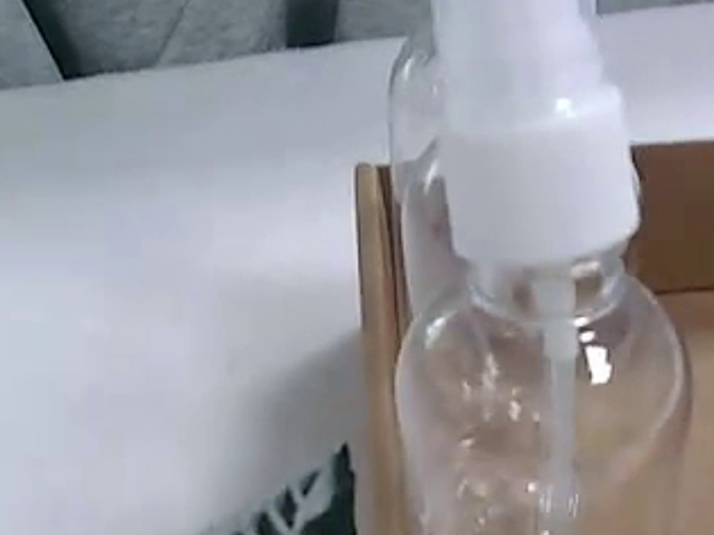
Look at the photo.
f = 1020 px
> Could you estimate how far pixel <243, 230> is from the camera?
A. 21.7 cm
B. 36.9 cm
B
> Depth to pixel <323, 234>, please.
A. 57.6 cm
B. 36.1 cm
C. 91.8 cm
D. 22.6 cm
B
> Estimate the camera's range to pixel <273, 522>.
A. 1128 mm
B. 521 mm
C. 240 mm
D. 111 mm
D
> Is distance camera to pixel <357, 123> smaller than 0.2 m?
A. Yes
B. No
B
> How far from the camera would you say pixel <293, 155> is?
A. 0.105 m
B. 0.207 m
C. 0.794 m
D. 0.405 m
D
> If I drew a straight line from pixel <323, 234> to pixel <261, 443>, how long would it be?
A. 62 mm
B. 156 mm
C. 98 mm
C
